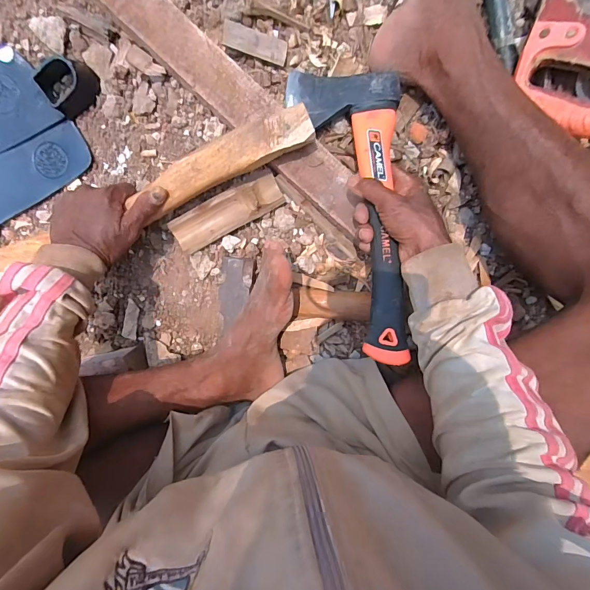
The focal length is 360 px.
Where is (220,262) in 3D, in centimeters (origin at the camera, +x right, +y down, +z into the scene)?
(-10.4, -4.6, 50.1)

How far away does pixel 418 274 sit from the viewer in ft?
1.198

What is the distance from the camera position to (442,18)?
1.251 feet

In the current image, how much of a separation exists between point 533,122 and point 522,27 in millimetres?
173

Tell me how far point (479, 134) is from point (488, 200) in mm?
71

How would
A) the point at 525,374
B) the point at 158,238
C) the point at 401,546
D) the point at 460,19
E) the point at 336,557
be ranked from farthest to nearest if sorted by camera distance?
the point at 158,238 → the point at 460,19 → the point at 525,374 → the point at 401,546 → the point at 336,557

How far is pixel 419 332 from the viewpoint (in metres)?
0.369

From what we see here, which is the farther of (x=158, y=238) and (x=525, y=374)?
(x=158, y=238)

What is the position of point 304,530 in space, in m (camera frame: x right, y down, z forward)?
(0.005, 0.120, 0.184)

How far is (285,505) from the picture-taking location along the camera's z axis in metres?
0.206

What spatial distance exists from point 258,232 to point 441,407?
312 millimetres

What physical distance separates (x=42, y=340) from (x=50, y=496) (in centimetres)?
14.0

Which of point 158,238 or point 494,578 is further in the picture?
point 158,238

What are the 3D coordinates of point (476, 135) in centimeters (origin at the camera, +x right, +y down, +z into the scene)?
(19.8, -17.4, 39.6)

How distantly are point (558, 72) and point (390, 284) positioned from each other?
31.6 centimetres

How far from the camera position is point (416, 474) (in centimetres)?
38.4

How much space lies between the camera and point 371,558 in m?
0.175

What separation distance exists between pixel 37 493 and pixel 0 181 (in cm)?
43.9

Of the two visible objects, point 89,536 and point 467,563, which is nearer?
point 467,563

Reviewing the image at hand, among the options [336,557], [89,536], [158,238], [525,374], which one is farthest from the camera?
[158,238]

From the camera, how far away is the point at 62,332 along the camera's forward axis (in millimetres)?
349

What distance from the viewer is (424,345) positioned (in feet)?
1.196

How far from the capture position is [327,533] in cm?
18.2
